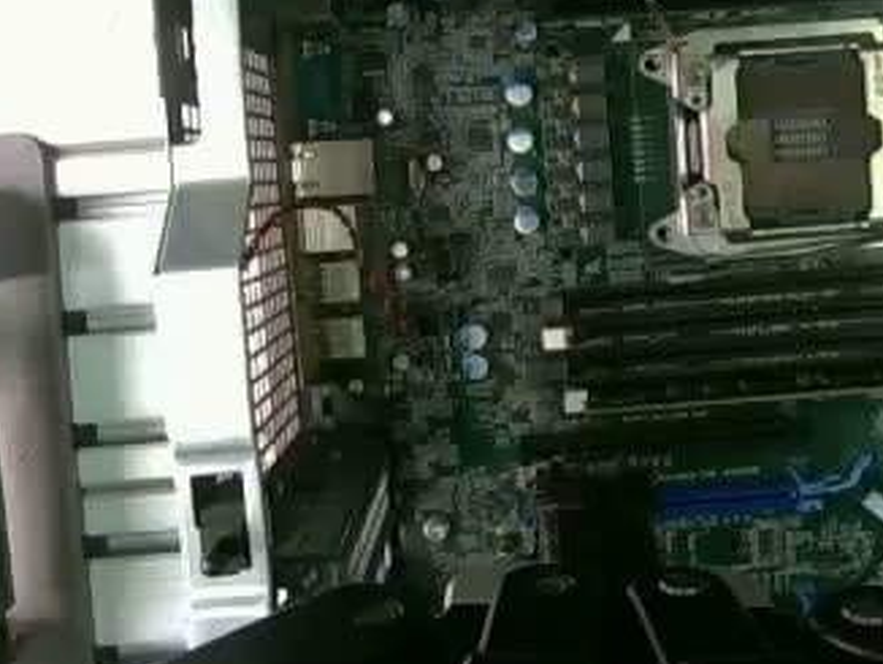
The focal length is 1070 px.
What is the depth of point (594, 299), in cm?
34.7
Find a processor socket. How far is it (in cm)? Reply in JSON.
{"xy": [803, 128], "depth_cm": 34.8}
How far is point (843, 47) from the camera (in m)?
0.347
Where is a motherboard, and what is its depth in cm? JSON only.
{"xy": [781, 191], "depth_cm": 34.8}
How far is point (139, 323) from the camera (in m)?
0.367
